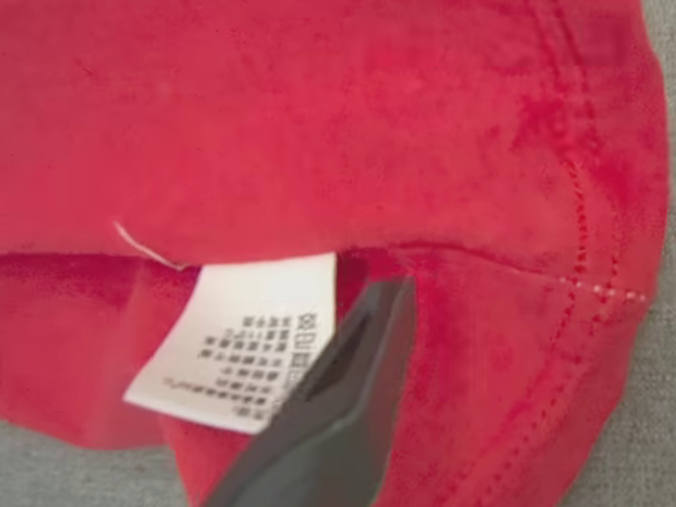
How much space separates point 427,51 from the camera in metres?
0.120

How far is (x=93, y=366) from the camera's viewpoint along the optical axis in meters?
0.162

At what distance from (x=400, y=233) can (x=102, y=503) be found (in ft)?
0.264

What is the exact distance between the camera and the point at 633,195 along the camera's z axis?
0.112 metres

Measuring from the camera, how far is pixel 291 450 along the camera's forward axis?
0.277 feet

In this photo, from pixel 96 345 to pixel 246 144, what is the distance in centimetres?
5.3

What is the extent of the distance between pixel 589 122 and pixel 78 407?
4.43 inches

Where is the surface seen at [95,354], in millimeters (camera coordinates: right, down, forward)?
(-45, 20, 162)

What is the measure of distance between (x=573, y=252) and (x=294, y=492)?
59 mm

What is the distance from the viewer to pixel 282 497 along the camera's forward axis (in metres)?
0.079

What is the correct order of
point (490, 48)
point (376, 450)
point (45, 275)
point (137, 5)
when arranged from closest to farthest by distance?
point (376, 450) < point (490, 48) < point (137, 5) < point (45, 275)

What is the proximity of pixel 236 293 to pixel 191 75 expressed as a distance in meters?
0.037

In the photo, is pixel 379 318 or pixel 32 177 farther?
pixel 32 177

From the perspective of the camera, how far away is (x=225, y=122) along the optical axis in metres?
0.139

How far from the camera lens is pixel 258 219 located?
13.8cm

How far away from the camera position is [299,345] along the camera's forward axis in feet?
0.413

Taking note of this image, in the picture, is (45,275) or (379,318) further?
(45,275)

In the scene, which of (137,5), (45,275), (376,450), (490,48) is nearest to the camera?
(376,450)

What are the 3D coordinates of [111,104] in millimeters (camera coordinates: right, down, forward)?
(-37, -26, 146)

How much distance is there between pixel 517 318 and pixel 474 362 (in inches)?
0.41

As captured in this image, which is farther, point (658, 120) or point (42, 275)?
point (42, 275)

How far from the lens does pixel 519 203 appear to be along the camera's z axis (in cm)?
11.7

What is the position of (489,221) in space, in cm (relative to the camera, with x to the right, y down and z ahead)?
(2.4, -0.5, 11.9)
